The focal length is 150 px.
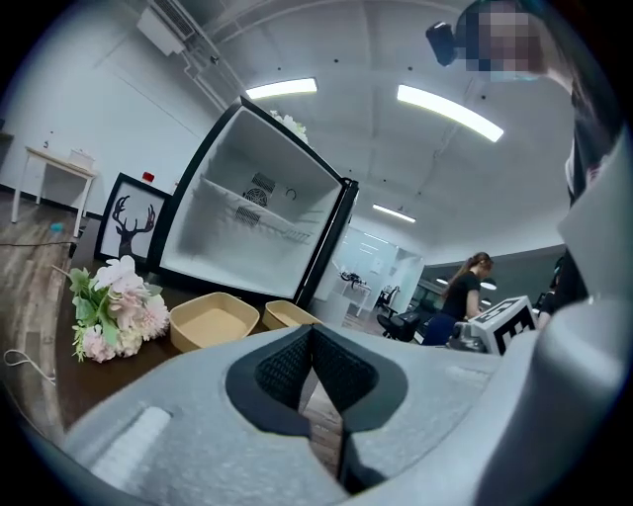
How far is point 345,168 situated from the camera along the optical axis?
4011mm

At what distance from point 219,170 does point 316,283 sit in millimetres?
506

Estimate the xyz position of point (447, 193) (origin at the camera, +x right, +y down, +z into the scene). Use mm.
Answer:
(3387, -1446, 2865)

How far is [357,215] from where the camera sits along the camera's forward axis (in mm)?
4834

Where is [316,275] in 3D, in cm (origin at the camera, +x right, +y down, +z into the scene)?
(1.0, 7.9, 47.1)

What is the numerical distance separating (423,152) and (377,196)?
2187mm

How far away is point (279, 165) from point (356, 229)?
4.579 meters

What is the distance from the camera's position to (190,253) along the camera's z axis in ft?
1.250

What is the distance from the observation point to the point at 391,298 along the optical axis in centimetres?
475.2

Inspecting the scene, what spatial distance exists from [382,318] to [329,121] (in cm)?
407.8

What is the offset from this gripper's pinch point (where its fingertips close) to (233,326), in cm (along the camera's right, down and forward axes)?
(-17.3, 10.6, 16.2)

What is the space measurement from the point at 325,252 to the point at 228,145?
45.8cm

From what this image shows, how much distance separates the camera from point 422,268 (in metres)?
4.099

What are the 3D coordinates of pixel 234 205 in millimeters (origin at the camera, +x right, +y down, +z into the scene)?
(-283, -166, 496)

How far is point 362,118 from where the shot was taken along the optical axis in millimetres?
2301

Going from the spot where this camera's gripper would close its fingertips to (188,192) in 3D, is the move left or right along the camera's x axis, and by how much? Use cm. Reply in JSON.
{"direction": "left", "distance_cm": 27.4}

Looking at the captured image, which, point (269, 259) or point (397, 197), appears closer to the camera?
point (269, 259)

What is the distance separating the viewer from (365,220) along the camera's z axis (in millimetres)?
4751

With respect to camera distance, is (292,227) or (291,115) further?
(291,115)

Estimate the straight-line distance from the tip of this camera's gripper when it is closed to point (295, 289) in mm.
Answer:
382

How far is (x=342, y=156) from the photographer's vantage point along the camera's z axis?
3621mm

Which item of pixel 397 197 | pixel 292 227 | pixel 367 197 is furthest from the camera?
pixel 367 197

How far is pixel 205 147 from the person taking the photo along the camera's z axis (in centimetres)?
24.4

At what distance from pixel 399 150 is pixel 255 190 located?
3.571m

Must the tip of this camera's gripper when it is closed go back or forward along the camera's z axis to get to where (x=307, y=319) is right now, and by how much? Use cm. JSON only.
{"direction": "forward", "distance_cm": 29.9}

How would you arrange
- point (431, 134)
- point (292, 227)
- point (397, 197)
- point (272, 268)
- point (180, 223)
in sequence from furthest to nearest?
point (397, 197), point (431, 134), point (272, 268), point (292, 227), point (180, 223)
